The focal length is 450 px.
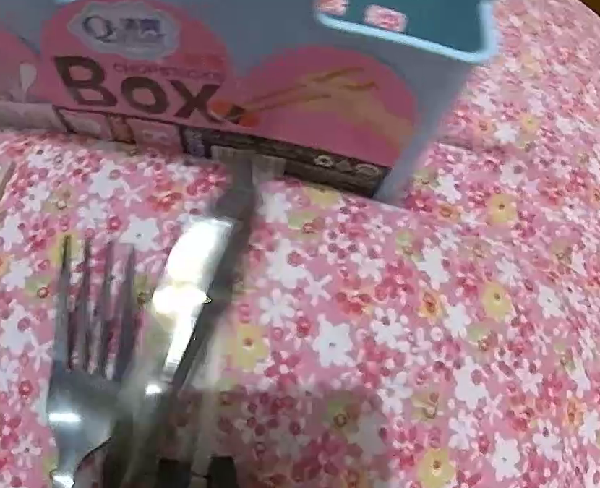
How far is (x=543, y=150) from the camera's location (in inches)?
7.49

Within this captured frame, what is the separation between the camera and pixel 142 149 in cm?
15.7

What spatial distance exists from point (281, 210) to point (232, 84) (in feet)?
0.15

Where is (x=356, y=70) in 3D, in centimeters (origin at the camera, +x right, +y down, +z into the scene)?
(1.6, -4.6, 11.0)

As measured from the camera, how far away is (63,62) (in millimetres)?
118

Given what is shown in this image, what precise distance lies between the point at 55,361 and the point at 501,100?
0.22 m

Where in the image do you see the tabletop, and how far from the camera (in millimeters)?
[444, 364], 133 millimeters

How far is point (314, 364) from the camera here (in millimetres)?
128

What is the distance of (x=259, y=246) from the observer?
14.2cm

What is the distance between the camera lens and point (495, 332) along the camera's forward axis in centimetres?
14.2

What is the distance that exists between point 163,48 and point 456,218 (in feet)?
0.41

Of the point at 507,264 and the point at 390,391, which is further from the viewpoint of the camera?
the point at 507,264

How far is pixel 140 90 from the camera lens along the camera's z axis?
0.423ft

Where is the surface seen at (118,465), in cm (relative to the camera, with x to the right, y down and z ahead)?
(-5.1, 6.2, 10.6)

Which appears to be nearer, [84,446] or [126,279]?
[84,446]

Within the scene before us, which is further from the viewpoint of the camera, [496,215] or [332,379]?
[496,215]

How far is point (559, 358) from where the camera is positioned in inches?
5.57

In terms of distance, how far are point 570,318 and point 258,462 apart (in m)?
0.13

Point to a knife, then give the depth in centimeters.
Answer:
[191, 306], 12.9 centimeters
